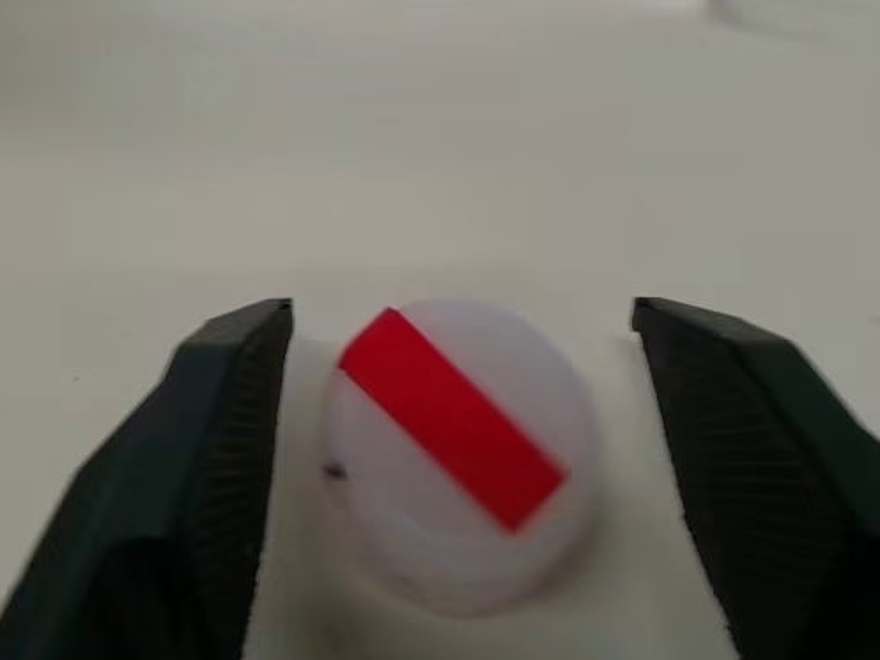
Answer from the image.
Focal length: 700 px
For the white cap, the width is 3.5 cm.
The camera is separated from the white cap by 8.5 cm.
